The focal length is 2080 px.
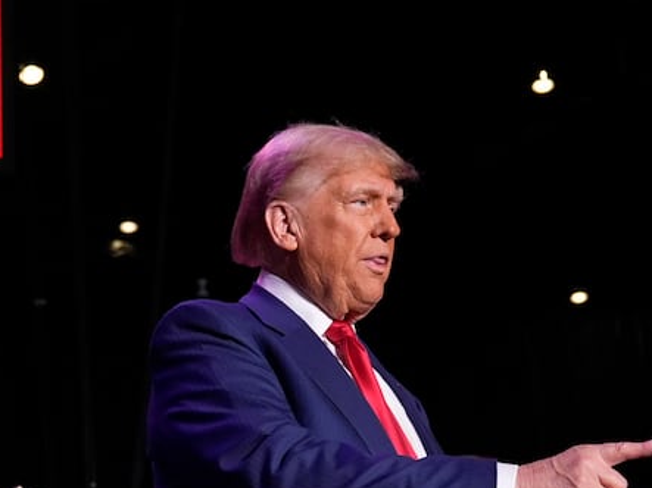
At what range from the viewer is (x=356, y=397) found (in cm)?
274

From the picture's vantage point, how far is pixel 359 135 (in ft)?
9.44

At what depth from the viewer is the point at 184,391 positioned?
8.68 feet

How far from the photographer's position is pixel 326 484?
243cm

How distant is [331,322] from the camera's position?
2.80 meters

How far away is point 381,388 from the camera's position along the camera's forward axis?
2.86 metres

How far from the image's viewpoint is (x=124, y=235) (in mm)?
19693
